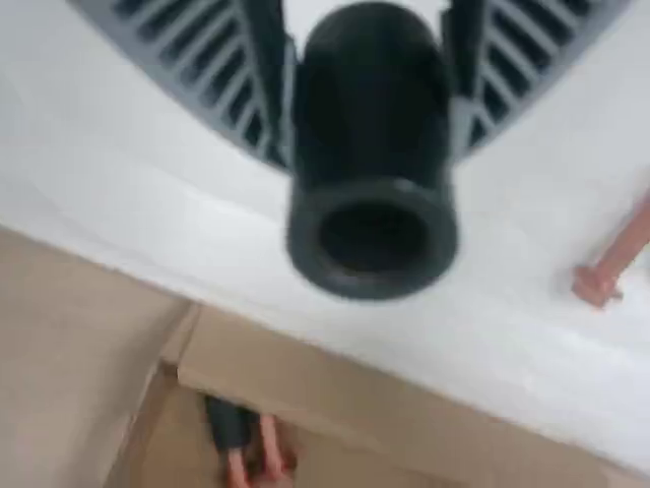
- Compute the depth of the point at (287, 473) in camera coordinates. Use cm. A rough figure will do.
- 27 cm
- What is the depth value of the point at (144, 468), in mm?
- 281 mm
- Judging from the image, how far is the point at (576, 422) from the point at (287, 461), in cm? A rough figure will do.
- 17 cm
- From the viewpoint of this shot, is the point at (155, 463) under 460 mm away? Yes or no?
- yes
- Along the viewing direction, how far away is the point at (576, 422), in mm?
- 273 mm
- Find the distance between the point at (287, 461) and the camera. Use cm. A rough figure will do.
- 28 cm
